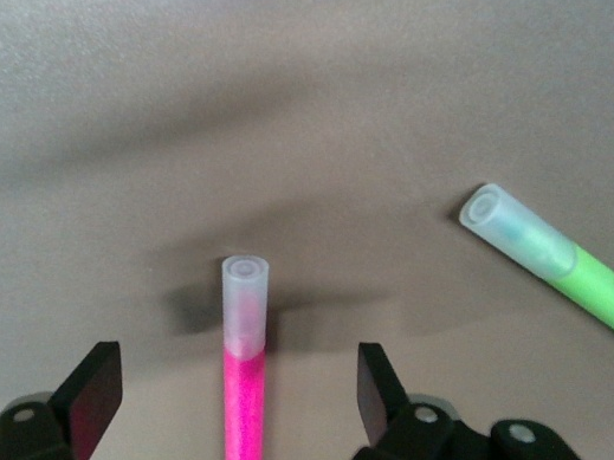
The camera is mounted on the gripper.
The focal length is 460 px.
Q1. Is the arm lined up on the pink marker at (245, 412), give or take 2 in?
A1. Yes

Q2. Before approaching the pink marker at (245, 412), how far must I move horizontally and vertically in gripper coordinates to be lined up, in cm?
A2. 0.2 cm right / 2.1 cm down

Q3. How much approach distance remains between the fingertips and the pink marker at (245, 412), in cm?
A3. 1.3 cm

